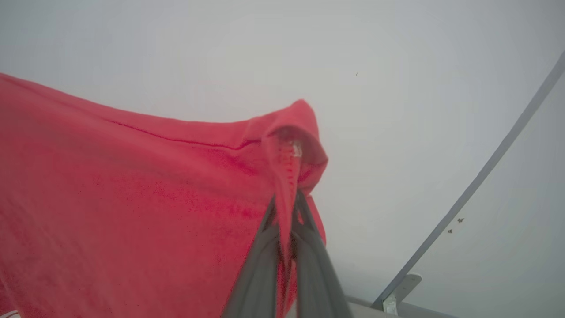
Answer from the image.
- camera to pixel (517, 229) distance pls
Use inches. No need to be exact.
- 17 inches.
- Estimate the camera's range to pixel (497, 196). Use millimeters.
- 400 millimeters.
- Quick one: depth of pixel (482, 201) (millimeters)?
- 411 millimeters.
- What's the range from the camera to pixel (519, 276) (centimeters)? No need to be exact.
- 50 centimeters.
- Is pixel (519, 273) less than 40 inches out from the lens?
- Yes.
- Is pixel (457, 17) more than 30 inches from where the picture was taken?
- No.
